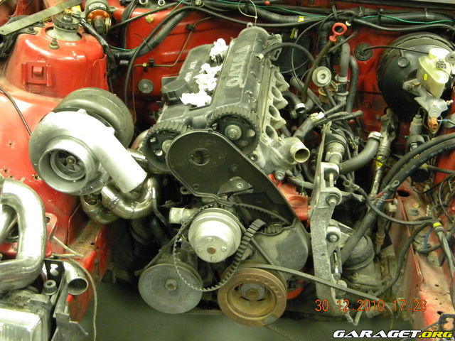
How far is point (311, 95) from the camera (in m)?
1.610
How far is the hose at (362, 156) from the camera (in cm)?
145.0
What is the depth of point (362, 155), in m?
1.417
